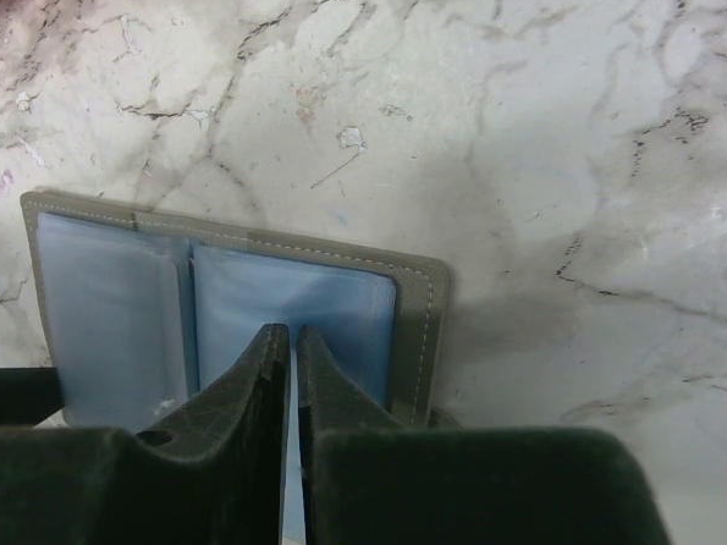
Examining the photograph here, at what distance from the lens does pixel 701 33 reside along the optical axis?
0.335 feet

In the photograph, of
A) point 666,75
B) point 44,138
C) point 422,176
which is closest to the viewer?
point 666,75

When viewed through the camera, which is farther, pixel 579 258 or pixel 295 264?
pixel 295 264

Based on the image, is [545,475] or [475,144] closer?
[545,475]

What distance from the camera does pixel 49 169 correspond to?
0.183 meters

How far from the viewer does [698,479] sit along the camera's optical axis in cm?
12.5

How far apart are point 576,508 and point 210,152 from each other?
5.61 inches

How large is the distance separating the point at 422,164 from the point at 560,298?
0.045 metres

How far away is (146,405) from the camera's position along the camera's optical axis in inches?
7.10

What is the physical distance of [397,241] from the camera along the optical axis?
137 mm

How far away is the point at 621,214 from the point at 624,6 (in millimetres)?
40

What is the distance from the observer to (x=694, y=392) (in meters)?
0.120

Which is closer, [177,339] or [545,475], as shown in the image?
[545,475]

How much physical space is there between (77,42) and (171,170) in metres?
0.053

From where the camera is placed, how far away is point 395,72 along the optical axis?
0.412 ft

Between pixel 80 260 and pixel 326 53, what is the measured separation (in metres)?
0.112

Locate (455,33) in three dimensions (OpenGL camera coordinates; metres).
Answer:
(0.020, 0.052, -0.118)

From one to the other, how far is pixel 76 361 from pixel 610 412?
0.576 feet

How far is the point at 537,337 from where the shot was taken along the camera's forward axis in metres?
0.130

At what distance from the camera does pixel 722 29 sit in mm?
101

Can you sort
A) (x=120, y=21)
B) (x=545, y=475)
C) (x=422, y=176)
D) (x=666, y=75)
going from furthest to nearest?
(x=120, y=21)
(x=422, y=176)
(x=666, y=75)
(x=545, y=475)

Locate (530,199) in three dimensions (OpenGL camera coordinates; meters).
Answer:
(0.037, 0.016, -0.122)

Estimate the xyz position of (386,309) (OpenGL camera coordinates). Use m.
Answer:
(0.006, -0.010, -0.139)
